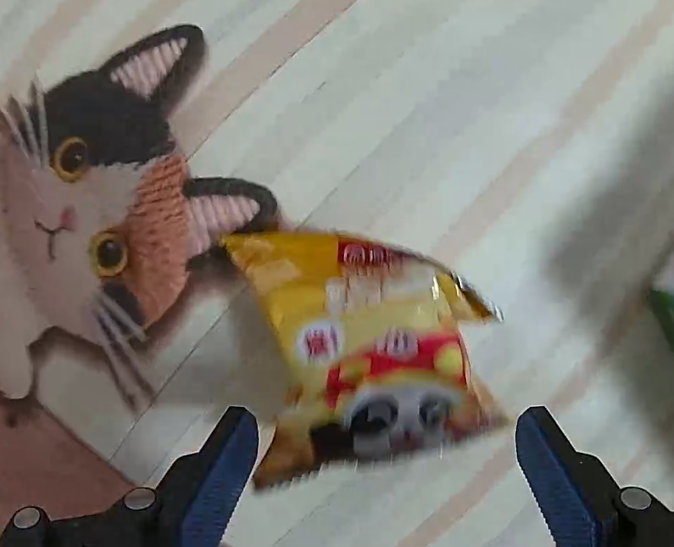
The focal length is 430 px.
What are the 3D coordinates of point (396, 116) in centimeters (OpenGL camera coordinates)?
(2.2, 6.2, -15.9)

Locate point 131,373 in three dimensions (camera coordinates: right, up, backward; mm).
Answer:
(-90, -42, -167)

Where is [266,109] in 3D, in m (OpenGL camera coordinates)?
(-0.029, 0.065, -0.158)

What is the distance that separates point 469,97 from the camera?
0.520ft

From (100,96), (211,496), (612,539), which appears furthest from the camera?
(100,96)

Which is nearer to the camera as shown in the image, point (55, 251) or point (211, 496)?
point (211, 496)

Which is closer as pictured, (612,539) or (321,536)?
(612,539)

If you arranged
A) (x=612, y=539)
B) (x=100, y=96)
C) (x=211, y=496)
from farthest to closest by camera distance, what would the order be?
(x=100, y=96), (x=211, y=496), (x=612, y=539)

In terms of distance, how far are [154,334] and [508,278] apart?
149 millimetres

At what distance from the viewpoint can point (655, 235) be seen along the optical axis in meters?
0.164

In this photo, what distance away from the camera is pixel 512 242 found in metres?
0.164

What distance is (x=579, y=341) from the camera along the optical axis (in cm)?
16.8

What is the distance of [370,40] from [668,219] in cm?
16.4

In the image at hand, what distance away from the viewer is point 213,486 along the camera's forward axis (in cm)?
8.0

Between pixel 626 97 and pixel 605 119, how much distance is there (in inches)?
0.81

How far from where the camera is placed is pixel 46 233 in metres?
0.160

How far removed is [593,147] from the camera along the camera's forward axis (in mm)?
160

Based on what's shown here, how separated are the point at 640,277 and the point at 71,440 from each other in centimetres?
28.5

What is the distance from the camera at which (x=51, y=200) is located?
15.8 cm

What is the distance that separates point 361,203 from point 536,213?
0.241 feet

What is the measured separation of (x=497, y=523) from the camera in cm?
17.4

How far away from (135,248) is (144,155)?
0.125 ft

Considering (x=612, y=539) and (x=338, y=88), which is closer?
(x=612, y=539)
